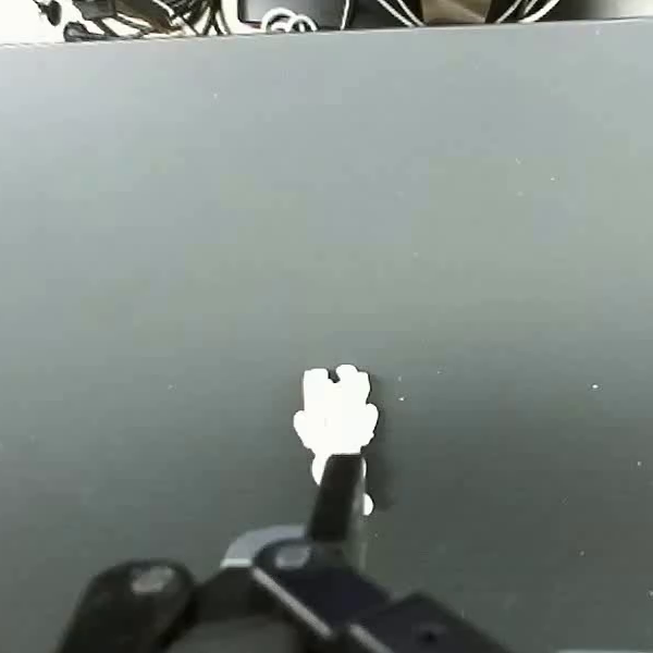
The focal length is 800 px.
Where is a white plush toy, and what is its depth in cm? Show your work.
Position in the image: (334, 422)
Edge pixels: (296, 431), (377, 409)
Size in the image = sqrt((377 - 296)**2 + (431 - 409)**2) = 84 px
Physical size ~ 5.1 cm
Depth = focal length * physical size / size in the image = 800 * 5.1 / 84 = 48.6 cm
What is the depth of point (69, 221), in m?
0.472
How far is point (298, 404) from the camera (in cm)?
50.3
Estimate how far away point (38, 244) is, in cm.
47.5
